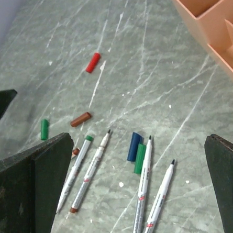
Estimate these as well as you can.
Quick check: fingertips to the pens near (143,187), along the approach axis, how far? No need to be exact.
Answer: 3 cm
